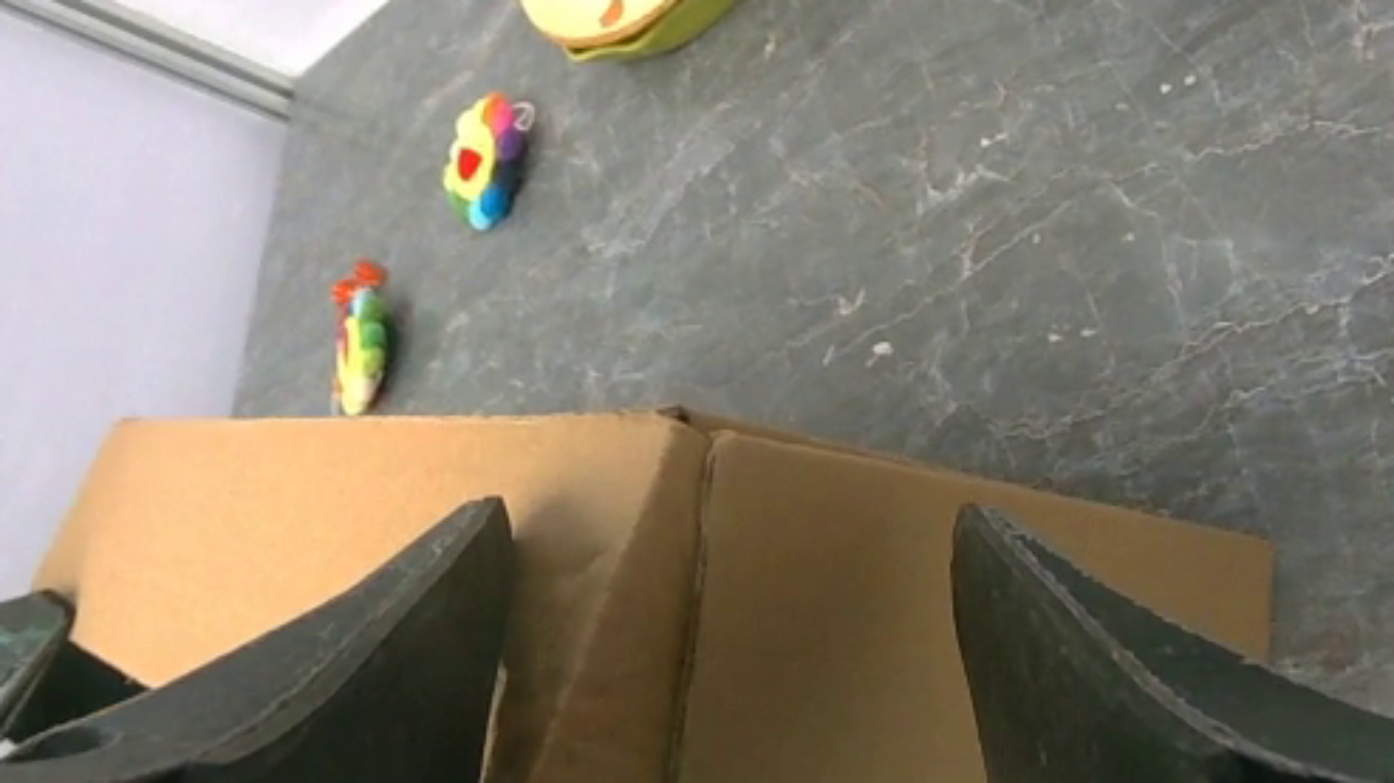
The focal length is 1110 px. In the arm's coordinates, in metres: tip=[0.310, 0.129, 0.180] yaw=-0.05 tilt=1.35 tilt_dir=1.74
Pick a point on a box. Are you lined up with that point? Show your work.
Box: at (733, 736)
Where the gripper would land if lowered straight down: (736, 527)
Error right in the image ≈ -0.002 m
Error up in the image ≈ -0.026 m
Image right, in the arm's axes = (cos(yaw), sin(yaw)) = (cos(-0.05), sin(-0.05)) = (0.999, -0.050)
Image up, in the arm's axes = (-sin(yaw), cos(yaw)) = (0.050, 0.999)
Move = error right × image right + error up × image up = -0.002 × (0.999, -0.050) + (-0.026) × (0.050, 0.999) = (-0.003, -0.026) m
Target = tip + move = (0.310, 0.129) + (-0.003, -0.026) = (0.307, 0.103) m
Length of the move = √((-0.003)² + (-0.026)²) = 0.026 m
Lined up (within 0.02 m)? 0.026 ≥ 0.02, so no
